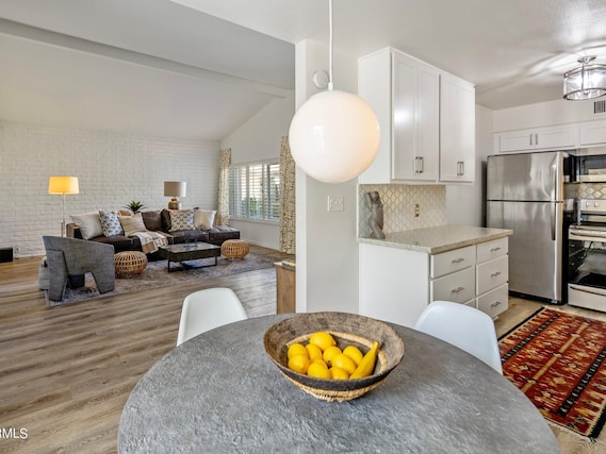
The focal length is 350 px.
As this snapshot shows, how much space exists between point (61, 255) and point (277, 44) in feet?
11.8

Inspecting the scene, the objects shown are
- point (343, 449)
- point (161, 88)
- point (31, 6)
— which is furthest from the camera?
point (161, 88)

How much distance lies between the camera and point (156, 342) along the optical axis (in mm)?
2874

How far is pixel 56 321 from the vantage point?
3.29m

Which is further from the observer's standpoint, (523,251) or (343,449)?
(523,251)

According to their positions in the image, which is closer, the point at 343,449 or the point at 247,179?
the point at 343,449

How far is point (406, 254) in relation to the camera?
265 centimetres

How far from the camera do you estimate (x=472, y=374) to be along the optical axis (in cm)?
108

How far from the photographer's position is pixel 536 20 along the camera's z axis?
2.27 m

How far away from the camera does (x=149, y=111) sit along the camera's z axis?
6817mm

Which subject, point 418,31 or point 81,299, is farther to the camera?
point 81,299

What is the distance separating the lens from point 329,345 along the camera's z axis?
1073 millimetres

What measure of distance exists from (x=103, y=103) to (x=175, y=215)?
93.1 inches

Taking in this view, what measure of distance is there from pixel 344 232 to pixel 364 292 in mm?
551

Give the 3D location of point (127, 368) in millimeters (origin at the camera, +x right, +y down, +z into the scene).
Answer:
(-1231, 991, 2442)

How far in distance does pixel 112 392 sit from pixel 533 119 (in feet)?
16.8

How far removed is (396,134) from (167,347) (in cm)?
244

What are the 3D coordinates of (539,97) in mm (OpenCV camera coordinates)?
(2659, -1464, 4080)

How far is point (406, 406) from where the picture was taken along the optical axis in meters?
0.91

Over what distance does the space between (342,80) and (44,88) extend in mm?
5374

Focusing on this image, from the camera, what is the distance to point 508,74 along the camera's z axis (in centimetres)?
332

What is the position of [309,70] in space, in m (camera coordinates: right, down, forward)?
(0.04, -1.08, 2.45)

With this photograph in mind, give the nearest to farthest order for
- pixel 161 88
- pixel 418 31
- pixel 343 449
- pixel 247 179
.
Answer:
1. pixel 343 449
2. pixel 418 31
3. pixel 161 88
4. pixel 247 179
